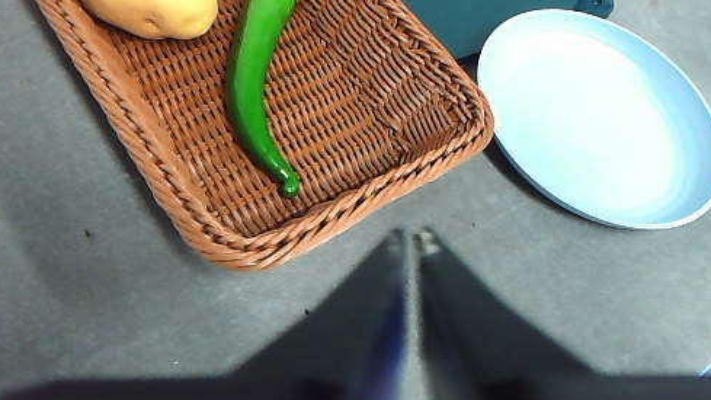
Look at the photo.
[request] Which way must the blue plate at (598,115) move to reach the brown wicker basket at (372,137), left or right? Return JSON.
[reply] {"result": "left"}
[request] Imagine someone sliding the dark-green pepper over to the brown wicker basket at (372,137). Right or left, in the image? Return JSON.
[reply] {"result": "right"}
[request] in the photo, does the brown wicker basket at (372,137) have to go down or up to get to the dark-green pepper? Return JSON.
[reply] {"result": "up"}
